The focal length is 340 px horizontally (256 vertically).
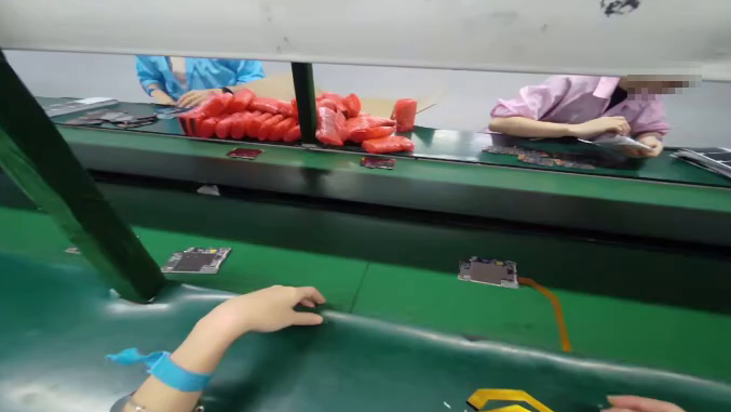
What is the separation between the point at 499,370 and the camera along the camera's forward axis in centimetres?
39.2

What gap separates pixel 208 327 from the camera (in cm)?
32.3

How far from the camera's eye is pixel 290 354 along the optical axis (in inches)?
16.20

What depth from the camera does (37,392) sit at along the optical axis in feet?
1.251

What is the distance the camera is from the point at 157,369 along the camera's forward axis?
307 millimetres

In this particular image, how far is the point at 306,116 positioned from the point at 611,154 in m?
0.911

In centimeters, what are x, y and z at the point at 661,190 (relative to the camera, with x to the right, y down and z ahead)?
(66.7, -4.7, 75.9)

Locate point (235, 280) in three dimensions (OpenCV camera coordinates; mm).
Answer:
(-206, 155, 534)

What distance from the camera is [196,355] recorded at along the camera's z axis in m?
0.306

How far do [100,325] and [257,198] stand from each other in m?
0.390

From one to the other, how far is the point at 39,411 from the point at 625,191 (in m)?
1.062

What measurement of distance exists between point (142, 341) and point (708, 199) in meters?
1.113

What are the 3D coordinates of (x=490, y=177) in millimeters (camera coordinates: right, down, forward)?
(298, -92, 808)

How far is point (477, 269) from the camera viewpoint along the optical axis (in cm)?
55.5

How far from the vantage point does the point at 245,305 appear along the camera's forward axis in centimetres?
34.1

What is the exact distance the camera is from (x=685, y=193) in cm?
75.4

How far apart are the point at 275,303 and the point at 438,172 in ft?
1.973

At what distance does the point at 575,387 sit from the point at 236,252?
534 mm

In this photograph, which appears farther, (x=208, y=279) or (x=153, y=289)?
(x=208, y=279)
